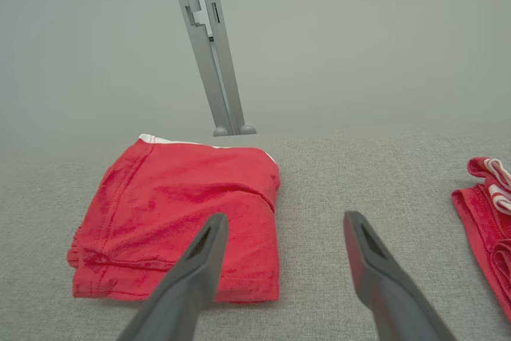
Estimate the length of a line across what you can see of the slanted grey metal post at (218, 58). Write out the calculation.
True span ~ 7.8 cm
Opposite edges: (197, 64), (231, 56)
Apparent span = sqrt((231 - 197)**2 + (64 - 56)**2) = 35 px
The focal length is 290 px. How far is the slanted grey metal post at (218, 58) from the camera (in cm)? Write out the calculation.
Depth = focal length * true span / apparent span = 290 * 7.8 / 35 = 64.6 cm
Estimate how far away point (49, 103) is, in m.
0.737
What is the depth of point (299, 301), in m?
0.206
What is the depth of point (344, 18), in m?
0.559
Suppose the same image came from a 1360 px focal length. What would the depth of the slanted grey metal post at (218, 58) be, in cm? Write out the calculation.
Depth = focal length * true span / apparent span = 1360 * 7.8 / 35 = 303.1 cm
